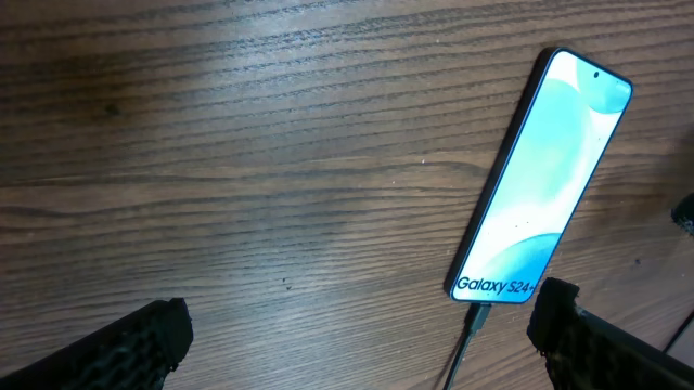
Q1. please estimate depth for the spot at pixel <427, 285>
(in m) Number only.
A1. 0.220

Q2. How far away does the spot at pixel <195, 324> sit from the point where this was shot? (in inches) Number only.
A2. 6.8

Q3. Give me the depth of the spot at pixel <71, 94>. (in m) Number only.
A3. 0.123

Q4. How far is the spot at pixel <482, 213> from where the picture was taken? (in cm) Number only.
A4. 20.8

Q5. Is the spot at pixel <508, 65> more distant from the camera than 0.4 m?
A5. Nope

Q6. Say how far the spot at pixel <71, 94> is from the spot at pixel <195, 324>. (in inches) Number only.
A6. 4.5

